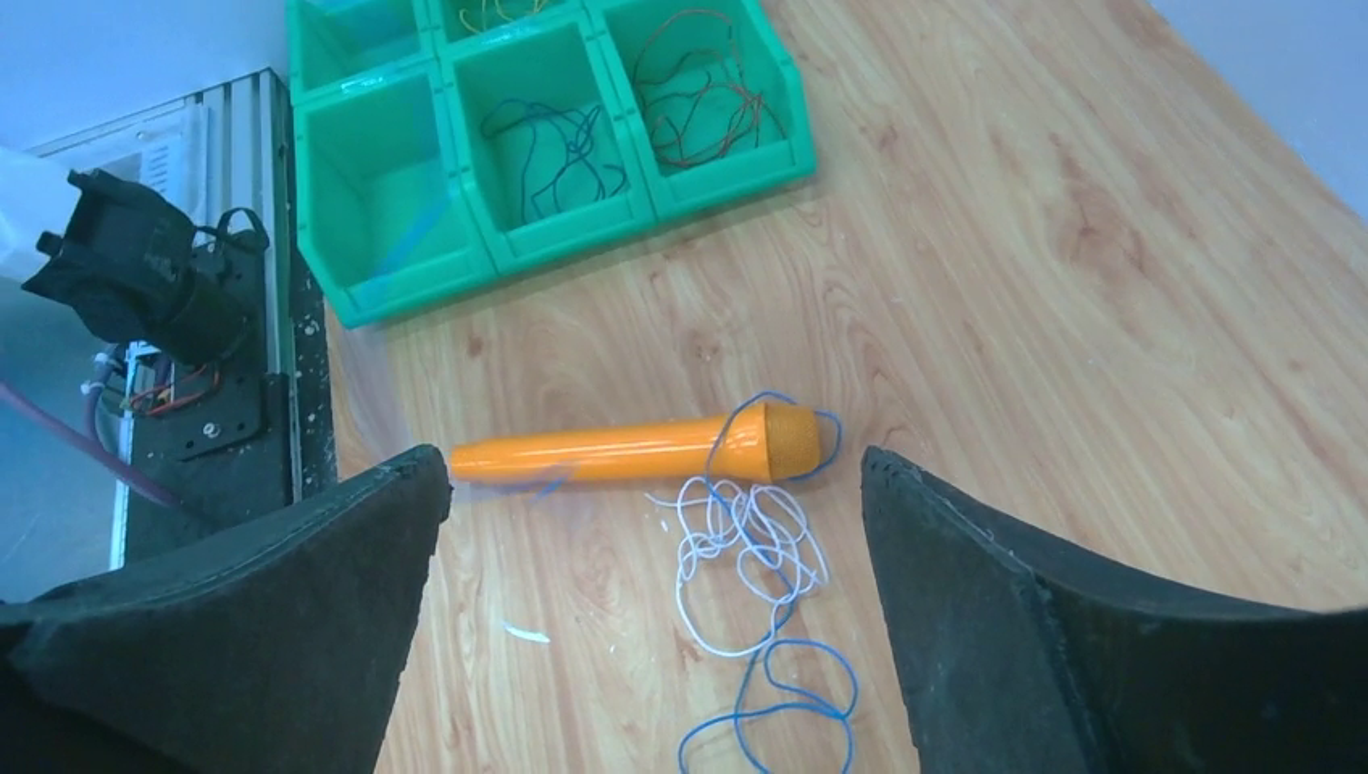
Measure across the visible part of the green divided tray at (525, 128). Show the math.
Real size ≈ 37.6 cm
Edges: (296, 164), (810, 138)
Size in pixels = sqrt((810 - 296)^2 + (164 - 138)^2) = 515 px
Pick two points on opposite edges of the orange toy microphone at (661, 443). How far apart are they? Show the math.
Real size ≈ 21.8 cm
Edges: (476, 443), (820, 443)
Size in pixels = 820 - 476 = 344 px
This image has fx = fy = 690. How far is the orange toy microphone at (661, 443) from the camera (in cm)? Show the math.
Depth = focal length * real size / size in pixels = 690 * 21.8 / 344 = 43.7 cm
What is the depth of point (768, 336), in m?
0.478
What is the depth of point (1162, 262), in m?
0.456
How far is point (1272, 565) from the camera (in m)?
0.373
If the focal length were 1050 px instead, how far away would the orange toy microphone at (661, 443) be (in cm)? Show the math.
Depth = focal length * real size / size in pixels = 1050 * 21.8 / 344 = 66.5 cm
